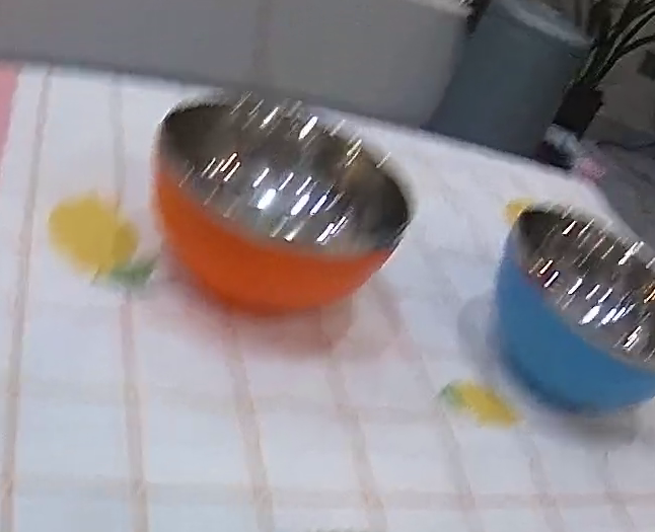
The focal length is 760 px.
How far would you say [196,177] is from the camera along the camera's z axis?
0.365m

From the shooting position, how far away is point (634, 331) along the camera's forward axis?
0.414 metres

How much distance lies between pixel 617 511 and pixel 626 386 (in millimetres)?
63

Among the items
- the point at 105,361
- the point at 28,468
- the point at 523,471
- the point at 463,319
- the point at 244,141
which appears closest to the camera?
the point at 28,468

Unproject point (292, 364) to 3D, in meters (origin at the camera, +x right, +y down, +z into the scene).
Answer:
(-0.016, 0.046, 0.350)

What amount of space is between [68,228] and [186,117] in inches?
3.25

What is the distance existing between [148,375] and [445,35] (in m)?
1.493

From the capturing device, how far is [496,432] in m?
0.367

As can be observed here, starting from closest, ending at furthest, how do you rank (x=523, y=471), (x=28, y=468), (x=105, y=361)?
1. (x=28, y=468)
2. (x=105, y=361)
3. (x=523, y=471)

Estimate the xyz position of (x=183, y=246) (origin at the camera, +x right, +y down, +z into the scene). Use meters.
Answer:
(-0.064, -0.009, 0.333)

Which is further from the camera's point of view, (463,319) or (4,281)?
(463,319)

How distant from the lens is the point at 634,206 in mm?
1958

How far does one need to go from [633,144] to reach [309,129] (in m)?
2.226

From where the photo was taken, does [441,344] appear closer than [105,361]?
No

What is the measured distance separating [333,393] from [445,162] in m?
0.317

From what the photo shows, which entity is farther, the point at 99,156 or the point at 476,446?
the point at 99,156

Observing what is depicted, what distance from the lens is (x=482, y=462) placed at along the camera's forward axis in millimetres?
345

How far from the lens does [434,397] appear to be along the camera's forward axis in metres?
0.369

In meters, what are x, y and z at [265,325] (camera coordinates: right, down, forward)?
(-0.030, 0.029, 0.365)

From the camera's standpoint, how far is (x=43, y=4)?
4.400 feet

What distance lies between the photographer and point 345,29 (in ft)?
5.164

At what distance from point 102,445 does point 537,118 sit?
4.841 feet

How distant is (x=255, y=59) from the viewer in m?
1.559
